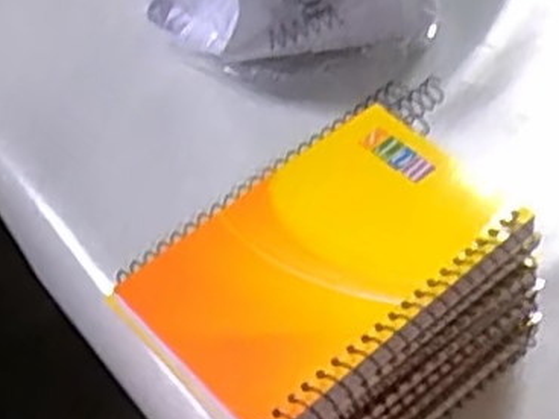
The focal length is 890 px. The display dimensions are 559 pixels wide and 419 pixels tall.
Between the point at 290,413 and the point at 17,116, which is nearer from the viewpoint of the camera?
the point at 290,413

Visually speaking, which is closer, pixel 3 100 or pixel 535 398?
pixel 535 398

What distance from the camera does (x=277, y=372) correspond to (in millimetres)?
288

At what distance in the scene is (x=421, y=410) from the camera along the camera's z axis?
0.337 meters

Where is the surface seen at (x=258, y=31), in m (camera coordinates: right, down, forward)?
(-0.011, -0.094, 0.473)

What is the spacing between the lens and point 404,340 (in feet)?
0.958

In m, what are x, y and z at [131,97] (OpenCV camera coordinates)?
(-0.084, -0.064, 0.510)

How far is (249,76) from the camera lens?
500 millimetres

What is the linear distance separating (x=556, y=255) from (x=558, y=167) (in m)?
0.053

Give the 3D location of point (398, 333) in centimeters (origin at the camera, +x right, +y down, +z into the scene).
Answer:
(3.9, 4.0, 29.1)

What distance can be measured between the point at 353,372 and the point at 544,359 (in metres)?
0.135

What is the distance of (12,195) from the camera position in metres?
0.485

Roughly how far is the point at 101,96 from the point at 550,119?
0.816 ft

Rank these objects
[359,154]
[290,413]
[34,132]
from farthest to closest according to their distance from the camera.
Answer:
1. [34,132]
2. [359,154]
3. [290,413]

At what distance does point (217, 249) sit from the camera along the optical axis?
0.320 m

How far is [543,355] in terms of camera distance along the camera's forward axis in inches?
15.15

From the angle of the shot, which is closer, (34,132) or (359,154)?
(359,154)

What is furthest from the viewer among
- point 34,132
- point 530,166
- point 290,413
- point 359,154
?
point 34,132

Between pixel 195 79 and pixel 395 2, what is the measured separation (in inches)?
4.82

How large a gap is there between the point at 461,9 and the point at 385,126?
23.5 centimetres

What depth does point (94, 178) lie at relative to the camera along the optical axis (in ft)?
1.580

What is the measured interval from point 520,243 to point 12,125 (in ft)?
0.994

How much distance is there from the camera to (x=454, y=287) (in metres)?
0.301
